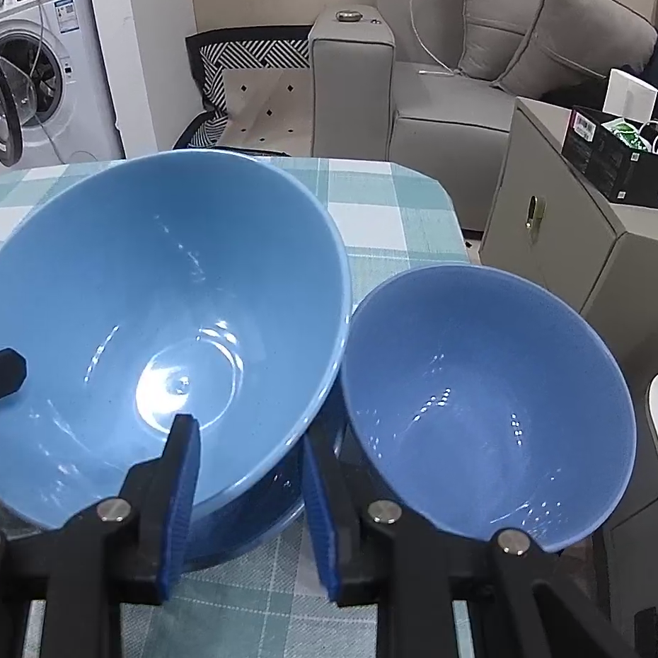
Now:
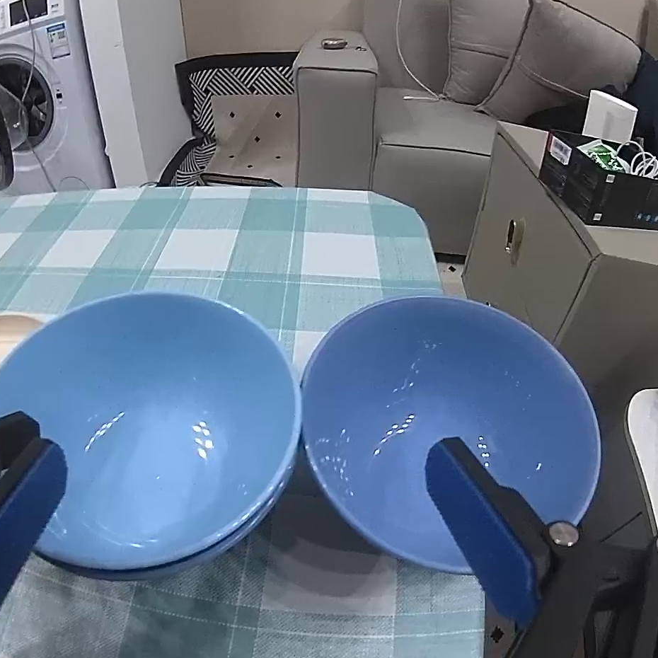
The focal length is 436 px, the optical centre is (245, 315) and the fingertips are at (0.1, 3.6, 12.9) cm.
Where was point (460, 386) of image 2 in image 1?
[495, 362]
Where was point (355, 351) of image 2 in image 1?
[388, 322]
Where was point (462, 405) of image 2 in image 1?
[497, 381]
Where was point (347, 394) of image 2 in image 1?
[381, 366]
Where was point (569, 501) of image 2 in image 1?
[605, 482]
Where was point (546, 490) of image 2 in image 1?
[577, 470]
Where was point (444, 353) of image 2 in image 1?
[478, 326]
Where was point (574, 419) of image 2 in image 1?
[608, 399]
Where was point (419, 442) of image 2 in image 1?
[456, 417]
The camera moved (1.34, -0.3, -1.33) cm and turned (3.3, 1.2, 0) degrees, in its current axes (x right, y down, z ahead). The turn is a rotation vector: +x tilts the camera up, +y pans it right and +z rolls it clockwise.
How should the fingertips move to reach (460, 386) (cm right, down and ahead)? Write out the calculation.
In image 1: (495, 362)
Lens distortion: too large to triangulate
Depth by eye ≈ 25.9 cm
Right of the camera ≈ 14.2 cm
Down from the camera ≈ 4.7 cm
From the fingertips = (right, down, depth) − fingertips = (14.2, 4.7, 25.9) − (0.1, 3.6, 12.9) = (14.1, 1.1, 13.0) cm
Would closing now pinch that exact spot? no
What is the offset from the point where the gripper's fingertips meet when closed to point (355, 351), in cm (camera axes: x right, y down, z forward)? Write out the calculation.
In image 1: (388, 322)
Lens distortion: too large to triangulate
Depth by eye ≈ 25.0 cm
Right of the camera ≈ 6.5 cm
Down from the camera ≈ 2.1 cm
From the fingertips = (right, down, depth) − fingertips = (6.5, 2.1, 25.0) − (0.1, 3.6, 12.9) = (6.4, -1.5, 12.1) cm
Would closing now pinch that exact spot? no
